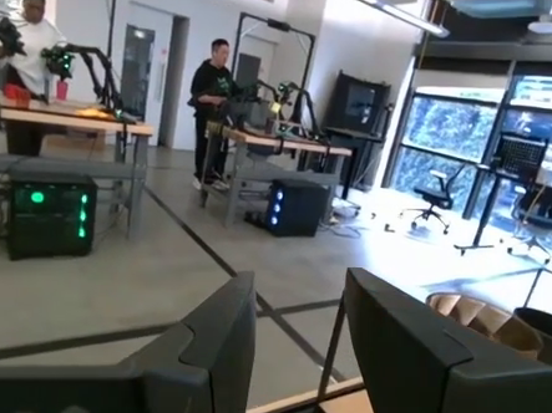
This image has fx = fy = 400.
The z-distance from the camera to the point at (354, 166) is 15 feet.
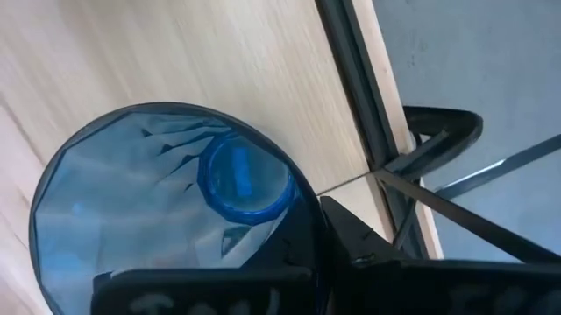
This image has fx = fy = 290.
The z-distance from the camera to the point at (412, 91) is 4 feet.
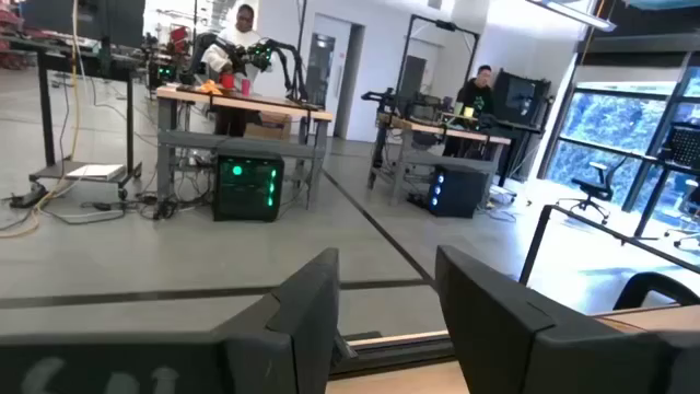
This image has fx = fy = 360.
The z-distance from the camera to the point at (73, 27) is 7 feet.
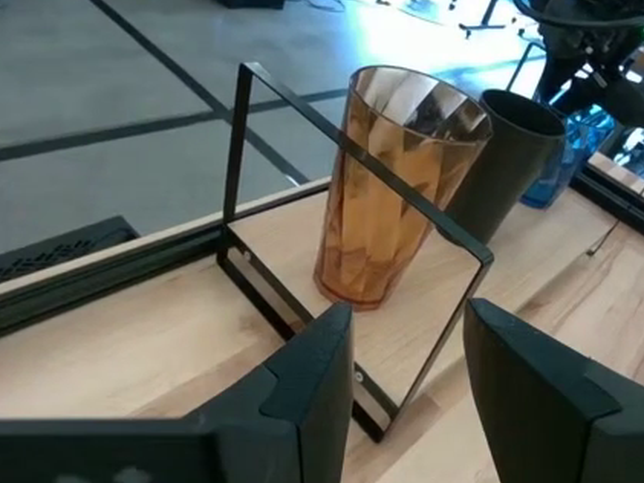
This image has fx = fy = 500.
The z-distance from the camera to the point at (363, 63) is 10 feet.
